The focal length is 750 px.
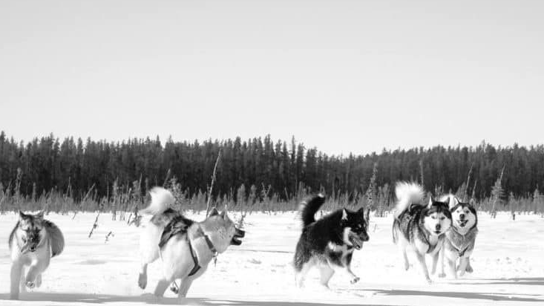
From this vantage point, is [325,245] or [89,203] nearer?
[325,245]

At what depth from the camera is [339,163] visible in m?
72.8

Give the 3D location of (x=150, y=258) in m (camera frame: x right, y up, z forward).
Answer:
(-1.41, -1.22, 8.73)

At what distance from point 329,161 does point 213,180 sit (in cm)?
5906

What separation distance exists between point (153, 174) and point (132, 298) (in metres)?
55.1

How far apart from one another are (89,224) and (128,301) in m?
12.8

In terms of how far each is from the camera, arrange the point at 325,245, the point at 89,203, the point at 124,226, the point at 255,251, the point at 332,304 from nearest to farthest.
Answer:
1. the point at 332,304
2. the point at 325,245
3. the point at 255,251
4. the point at 124,226
5. the point at 89,203

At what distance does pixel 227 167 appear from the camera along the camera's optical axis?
216 ft

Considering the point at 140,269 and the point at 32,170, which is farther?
the point at 32,170

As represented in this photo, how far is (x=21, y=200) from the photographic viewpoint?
29.8 meters

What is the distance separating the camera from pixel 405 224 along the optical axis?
11.9 m

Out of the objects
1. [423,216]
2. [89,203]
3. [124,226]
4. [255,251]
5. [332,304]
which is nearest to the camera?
[332,304]

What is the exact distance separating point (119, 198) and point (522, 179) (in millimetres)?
47973

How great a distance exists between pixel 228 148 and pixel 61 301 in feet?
199

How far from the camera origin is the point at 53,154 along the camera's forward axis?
63889mm

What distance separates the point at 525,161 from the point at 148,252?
63.2 m

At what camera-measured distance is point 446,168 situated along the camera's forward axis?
6715cm

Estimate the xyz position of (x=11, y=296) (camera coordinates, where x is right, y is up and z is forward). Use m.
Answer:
(-2.59, -1.43, 7.53)

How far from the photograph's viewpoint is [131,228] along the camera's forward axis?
18.3m

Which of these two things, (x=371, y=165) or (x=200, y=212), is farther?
(x=371, y=165)

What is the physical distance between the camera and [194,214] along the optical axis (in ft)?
76.8

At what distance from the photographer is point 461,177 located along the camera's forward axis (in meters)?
64.4

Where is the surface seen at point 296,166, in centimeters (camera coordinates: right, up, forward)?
(228, -128, 6921)
